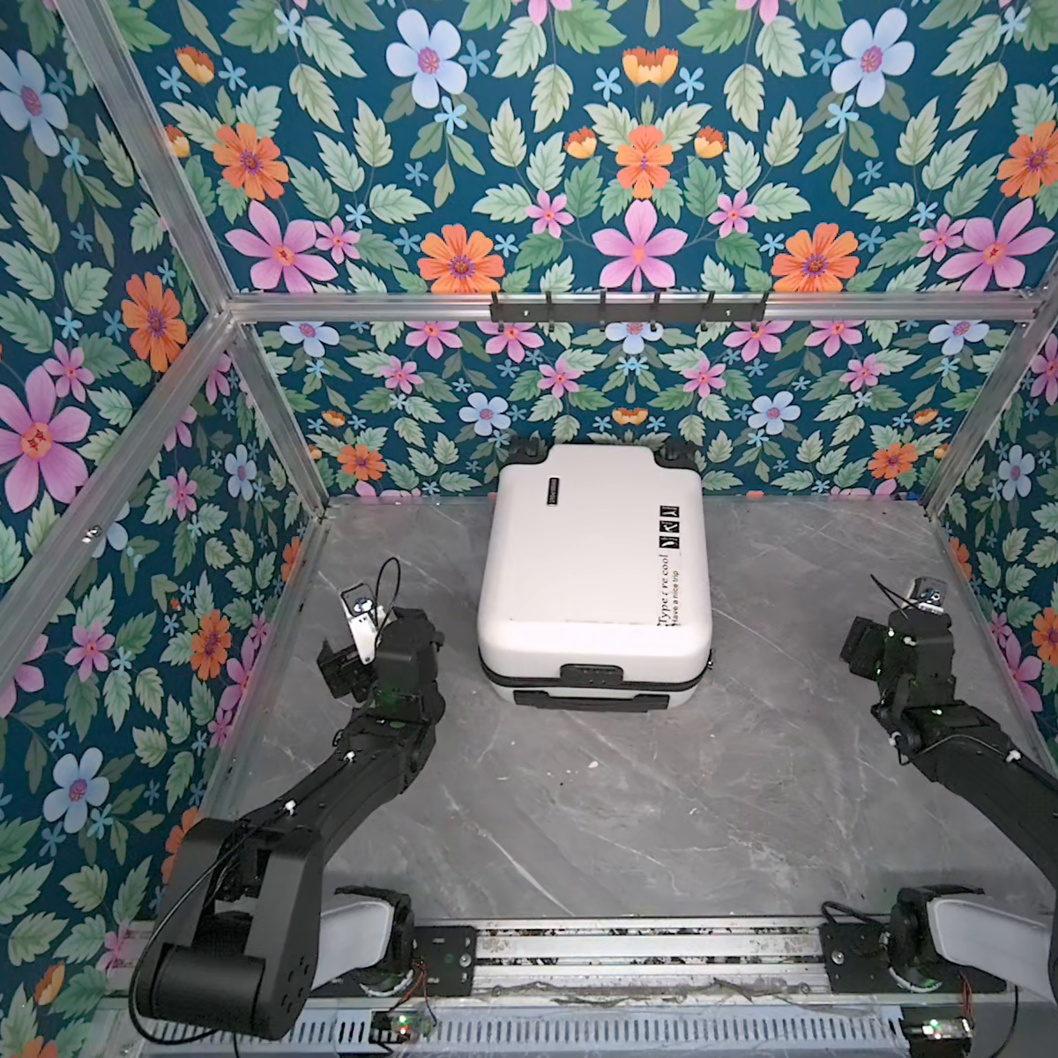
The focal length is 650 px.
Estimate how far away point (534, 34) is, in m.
0.705
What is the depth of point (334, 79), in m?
0.739
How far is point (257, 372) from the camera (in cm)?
101.5
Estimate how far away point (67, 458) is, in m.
0.700
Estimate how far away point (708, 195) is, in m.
0.842
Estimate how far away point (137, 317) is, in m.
0.787
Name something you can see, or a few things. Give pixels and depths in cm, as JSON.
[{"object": "black hook rack", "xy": [547, 311], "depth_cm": 93.3}]
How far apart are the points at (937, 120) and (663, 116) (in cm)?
33.0
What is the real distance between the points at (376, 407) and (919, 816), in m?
1.030
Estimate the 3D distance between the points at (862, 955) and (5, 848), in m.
0.904
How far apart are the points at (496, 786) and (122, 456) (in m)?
0.608
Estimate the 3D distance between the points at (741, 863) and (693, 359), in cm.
74.3
